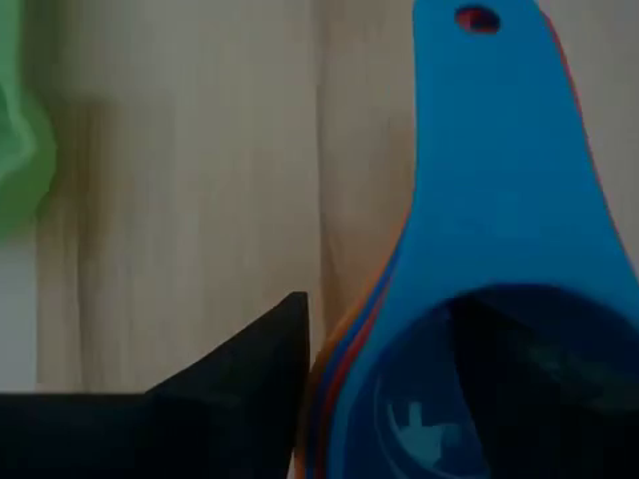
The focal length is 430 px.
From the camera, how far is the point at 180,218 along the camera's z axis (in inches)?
5.41

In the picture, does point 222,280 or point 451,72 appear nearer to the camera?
point 451,72

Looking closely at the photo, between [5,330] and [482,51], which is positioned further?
[5,330]

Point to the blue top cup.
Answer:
(527,319)

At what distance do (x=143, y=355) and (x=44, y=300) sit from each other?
0.035 m

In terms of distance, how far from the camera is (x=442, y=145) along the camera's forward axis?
0.251 feet

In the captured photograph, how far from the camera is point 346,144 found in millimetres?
138

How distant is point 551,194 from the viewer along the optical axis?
75mm

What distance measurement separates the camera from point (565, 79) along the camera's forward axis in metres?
0.077

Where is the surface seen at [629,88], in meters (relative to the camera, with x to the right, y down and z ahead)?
(0.104, -0.051, 0.137)

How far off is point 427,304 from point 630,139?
0.113 m

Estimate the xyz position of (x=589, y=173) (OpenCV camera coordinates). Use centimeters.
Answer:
(5.0, -1.2, 7.6)

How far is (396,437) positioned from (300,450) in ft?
0.084

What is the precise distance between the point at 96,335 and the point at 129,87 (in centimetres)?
7.8

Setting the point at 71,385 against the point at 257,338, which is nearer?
the point at 257,338

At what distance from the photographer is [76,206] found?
138 millimetres

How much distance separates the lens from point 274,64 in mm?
140

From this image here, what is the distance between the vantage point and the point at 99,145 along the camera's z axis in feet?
0.458
